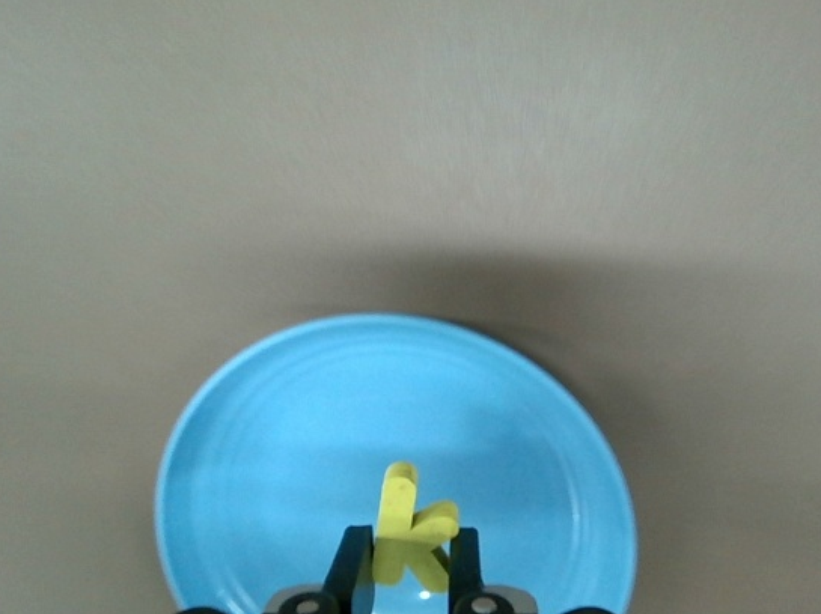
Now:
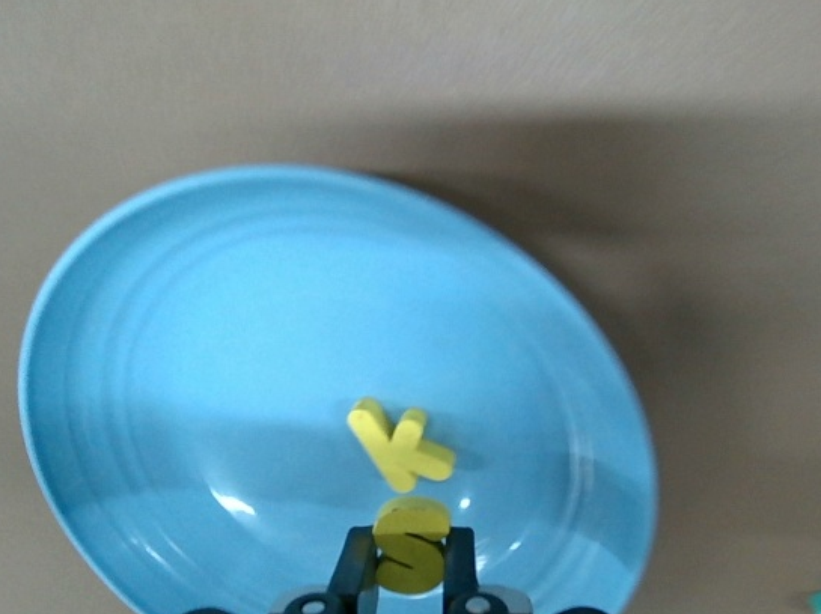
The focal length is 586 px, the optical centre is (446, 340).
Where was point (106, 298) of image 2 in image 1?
[253, 383]
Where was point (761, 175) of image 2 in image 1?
[710, 346]
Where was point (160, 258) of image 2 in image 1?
[300, 359]
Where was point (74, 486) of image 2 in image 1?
[187, 526]
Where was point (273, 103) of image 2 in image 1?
[398, 265]
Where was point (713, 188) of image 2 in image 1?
[680, 352]
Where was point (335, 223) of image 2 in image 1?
[432, 349]
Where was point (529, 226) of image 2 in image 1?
[560, 363]
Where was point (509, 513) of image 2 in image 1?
[524, 569]
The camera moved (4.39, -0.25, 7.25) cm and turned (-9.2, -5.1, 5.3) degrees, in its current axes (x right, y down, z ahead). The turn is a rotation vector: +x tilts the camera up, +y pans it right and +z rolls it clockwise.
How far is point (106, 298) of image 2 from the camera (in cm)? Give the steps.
Same point in image 1: (253, 383)
Lens distortion: small
Without the rotation = (253, 383) rotated by (9.2, 5.1, -5.3) degrees = (310, 304)
Disparity in x = 310 − 106 = 204 px
Pixels from centre = 310 − 446 = -136 px
Depth = (focal length × move right − pixels from centre × move ahead) / disparity = (586 × 4.39 − (-136) × 7.25) / 204 = (2572.54 − (-986)) / 204 = 3558.54 / 204 = 17.4 cm
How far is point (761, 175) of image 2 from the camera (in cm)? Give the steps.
Same point in image 1: (710, 346)
Lens distortion: small
Without the rotation = (710, 346) rotated by (9.2, 5.1, -5.3) degrees = (775, 221)
Disparity in y = 221 − 175 = 46 px
Pixels from centre = 221 − 340 = -119 px
Depth = (focal length × move down − pixels from centre × move ahead) / disparity = (586 × (-0.25) − (-119) × 7.25) / 46 = (-146.5 − (-862.75)) / 46 = 716.25 / 46 = 15.6 cm
